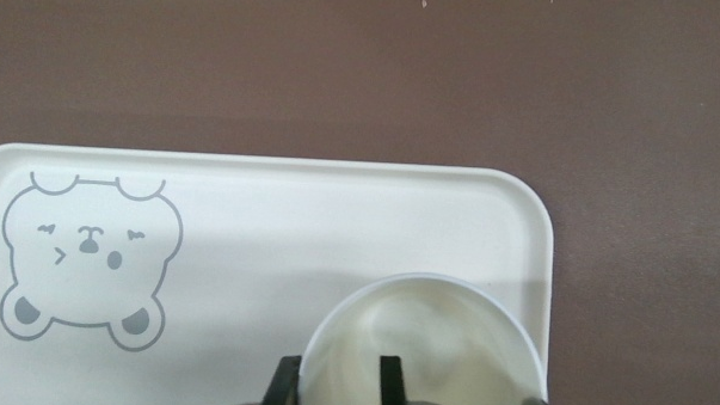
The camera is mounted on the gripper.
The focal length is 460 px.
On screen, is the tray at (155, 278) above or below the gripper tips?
above

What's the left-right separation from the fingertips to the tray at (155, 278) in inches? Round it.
4 inches to the left

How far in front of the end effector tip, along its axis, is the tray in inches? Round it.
3 inches

